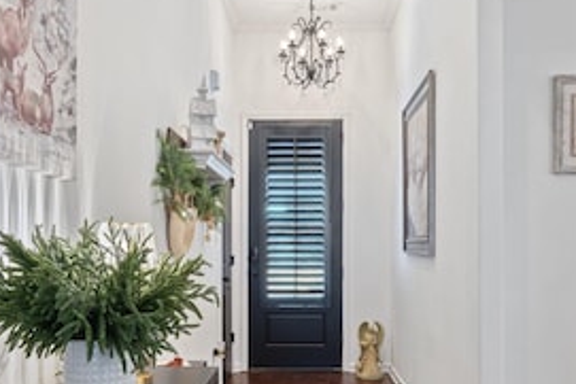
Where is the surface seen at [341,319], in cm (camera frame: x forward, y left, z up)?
(627, -51, -123)

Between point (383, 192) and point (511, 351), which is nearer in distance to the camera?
point (511, 351)

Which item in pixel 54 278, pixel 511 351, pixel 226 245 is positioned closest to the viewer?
pixel 54 278

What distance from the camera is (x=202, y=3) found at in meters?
4.86

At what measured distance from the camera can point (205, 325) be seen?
463 cm

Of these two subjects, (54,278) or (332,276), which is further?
(332,276)

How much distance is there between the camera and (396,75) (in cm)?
621

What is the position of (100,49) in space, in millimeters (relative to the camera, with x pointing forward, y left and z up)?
(2486, 670, 505)

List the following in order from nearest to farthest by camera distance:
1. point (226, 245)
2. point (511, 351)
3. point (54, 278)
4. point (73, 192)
point (54, 278), point (73, 192), point (511, 351), point (226, 245)

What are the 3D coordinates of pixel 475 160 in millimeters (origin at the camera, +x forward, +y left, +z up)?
(3128, -883, 143)

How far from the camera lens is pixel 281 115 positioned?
21.3 feet

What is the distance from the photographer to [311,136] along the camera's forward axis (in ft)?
21.1

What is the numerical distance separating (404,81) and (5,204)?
4.41 metres

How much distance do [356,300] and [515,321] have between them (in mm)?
2904

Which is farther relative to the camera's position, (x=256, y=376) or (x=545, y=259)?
(x=256, y=376)

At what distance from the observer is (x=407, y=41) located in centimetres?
544

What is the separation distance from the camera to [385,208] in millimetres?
6314

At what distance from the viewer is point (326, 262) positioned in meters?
6.33

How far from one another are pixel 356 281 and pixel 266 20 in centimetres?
260

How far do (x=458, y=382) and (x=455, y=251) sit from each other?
0.70 m

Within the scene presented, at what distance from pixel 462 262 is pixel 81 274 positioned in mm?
2403

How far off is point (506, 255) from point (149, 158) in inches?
74.2

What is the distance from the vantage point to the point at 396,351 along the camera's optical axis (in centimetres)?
582
